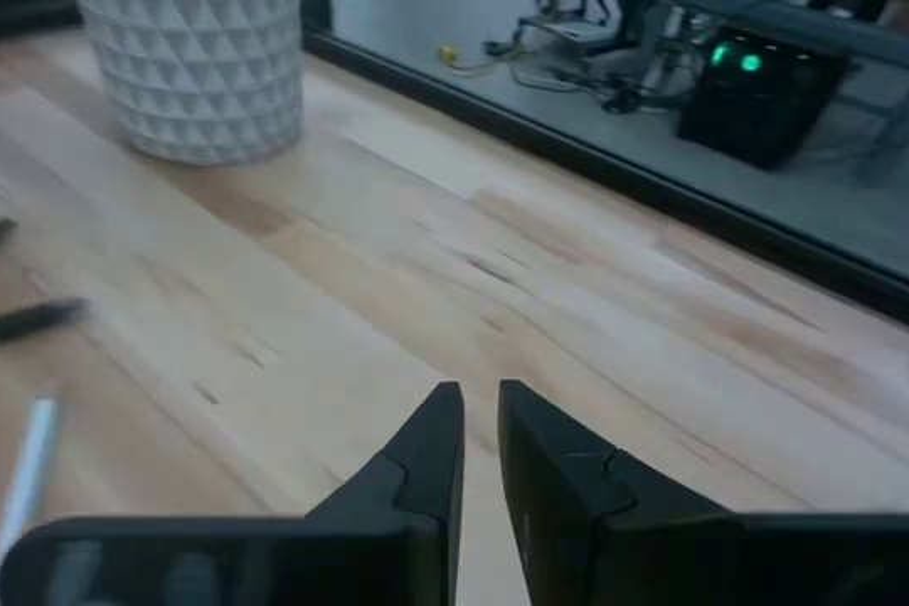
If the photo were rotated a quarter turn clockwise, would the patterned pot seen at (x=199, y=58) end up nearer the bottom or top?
top
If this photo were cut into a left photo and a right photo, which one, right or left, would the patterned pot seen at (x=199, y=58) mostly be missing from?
right
